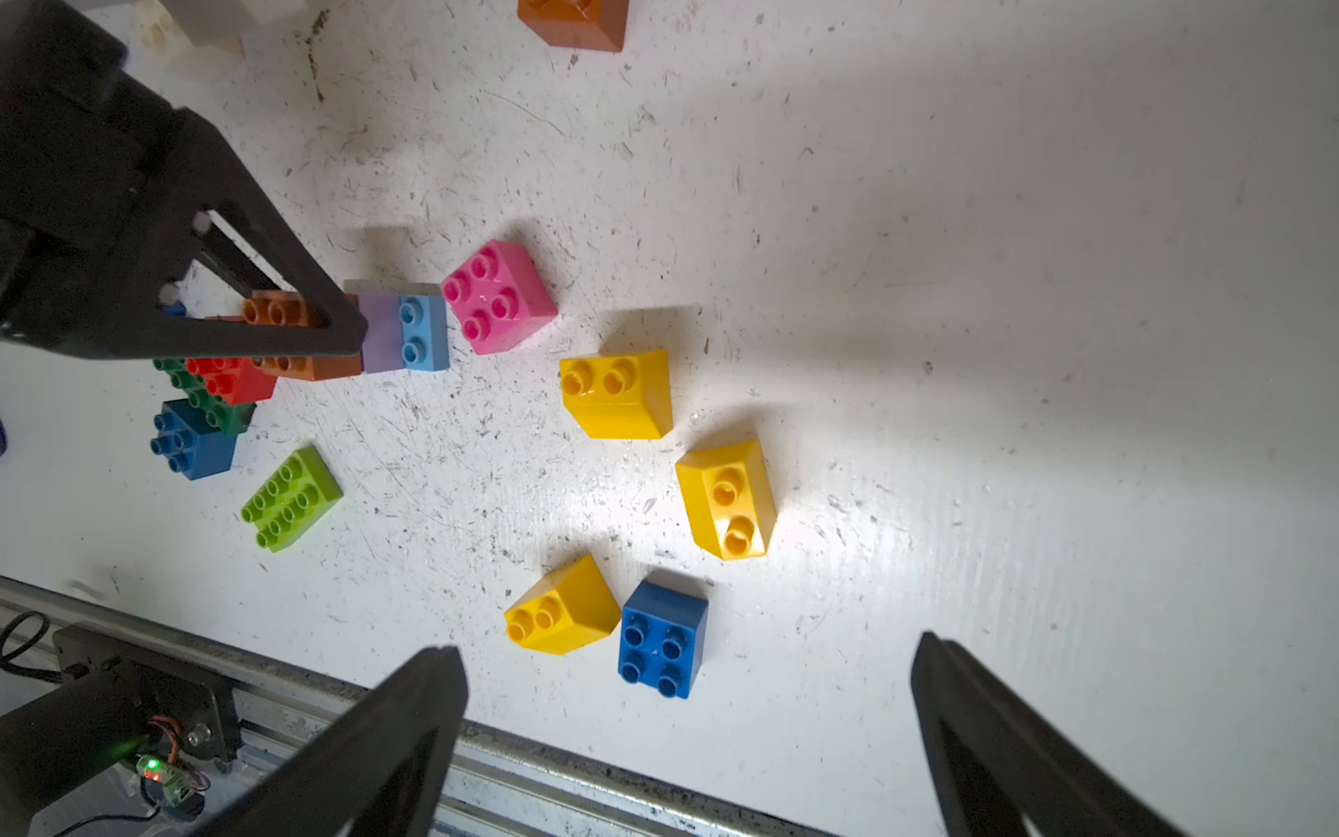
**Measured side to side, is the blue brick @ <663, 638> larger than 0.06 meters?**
Nope

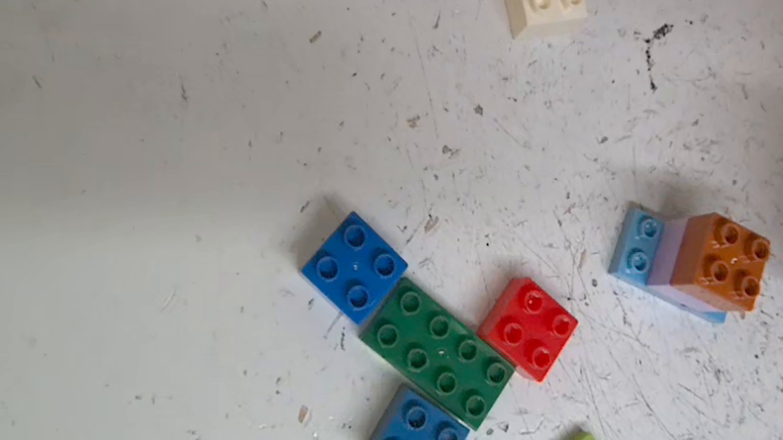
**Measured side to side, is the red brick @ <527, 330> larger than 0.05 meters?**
Nope

